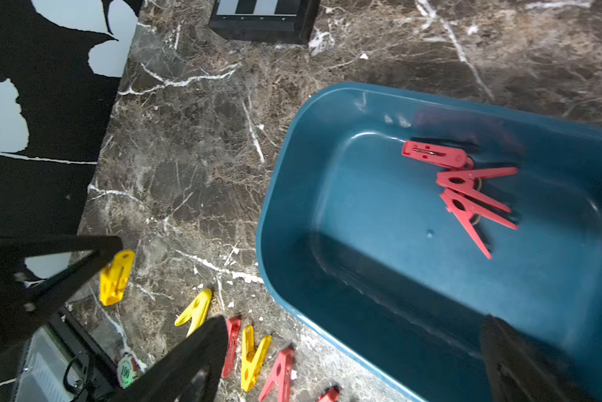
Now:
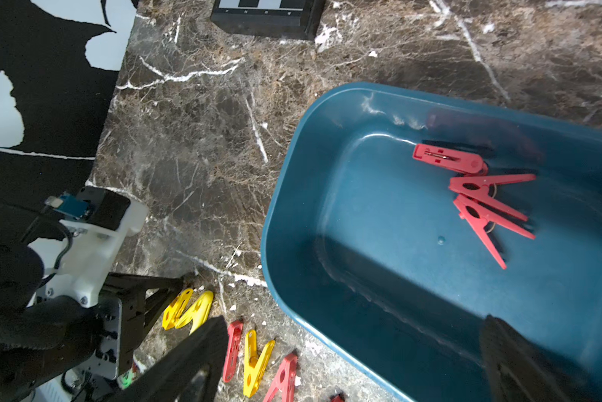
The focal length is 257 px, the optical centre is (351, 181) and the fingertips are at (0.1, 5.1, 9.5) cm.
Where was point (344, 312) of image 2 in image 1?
[338, 306]
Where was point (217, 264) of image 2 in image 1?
[216, 263]
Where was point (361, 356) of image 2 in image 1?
[356, 347]
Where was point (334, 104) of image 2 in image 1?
[325, 104]
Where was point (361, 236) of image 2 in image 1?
[353, 231]
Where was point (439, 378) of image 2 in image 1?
[429, 365]
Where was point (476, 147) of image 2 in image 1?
[462, 142]
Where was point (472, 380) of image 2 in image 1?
[461, 368]
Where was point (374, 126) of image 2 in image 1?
[364, 125]
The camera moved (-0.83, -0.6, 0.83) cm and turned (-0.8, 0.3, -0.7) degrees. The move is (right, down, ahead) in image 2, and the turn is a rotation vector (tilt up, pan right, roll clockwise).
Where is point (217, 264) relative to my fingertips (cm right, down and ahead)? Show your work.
In image 1: (216, 263)
Lens distortion: small
With the camera's turn undone = (216, 263) rotated by (0.8, -0.3, 0.7) degrees = (214, 258)
Disparity in y = 258 − 264 = -6 px, too small to triangulate
Estimated depth ≈ 30.4 cm
Right of the camera ≈ -15.9 cm
Down from the camera ≈ 9.2 cm
From the fingertips = (right, down, depth) − fingertips = (-15.9, 9.2, 30.4) − (0.1, 5.1, 9.5) = (-16.0, 4.1, 20.9) cm
Would the fingertips close on that exact spot? no
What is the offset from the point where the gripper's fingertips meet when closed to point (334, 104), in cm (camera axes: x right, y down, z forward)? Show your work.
In image 1: (325, 104)
Lens distortion: small, but non-square pixels can throw off triangulation
Estimated depth ≈ 19.7 cm
Right of the camera ≈ -1.4 cm
Down from the camera ≈ -5.5 cm
From the fingertips = (right, down, depth) − fingertips = (-1.4, -5.5, 19.7) − (0.1, 5.1, 9.5) = (-1.5, -10.6, 10.2) cm
Would the fingertips close on that exact spot? no
